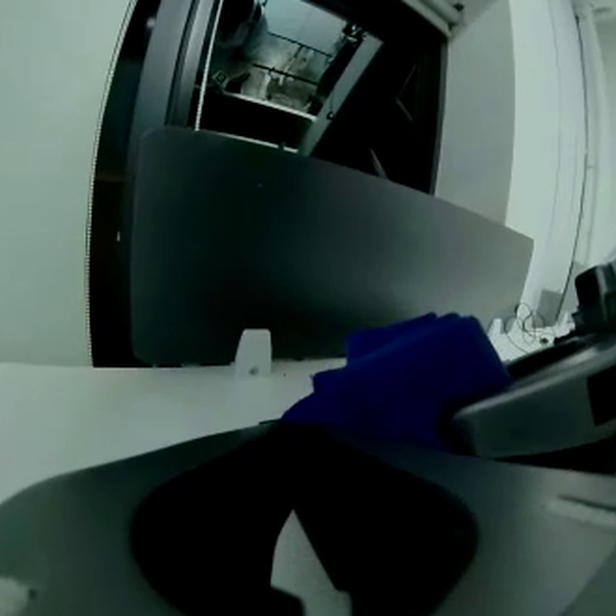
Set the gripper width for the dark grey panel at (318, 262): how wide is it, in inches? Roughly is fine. 9in.
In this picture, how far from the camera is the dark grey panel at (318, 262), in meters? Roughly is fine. 0.32m.
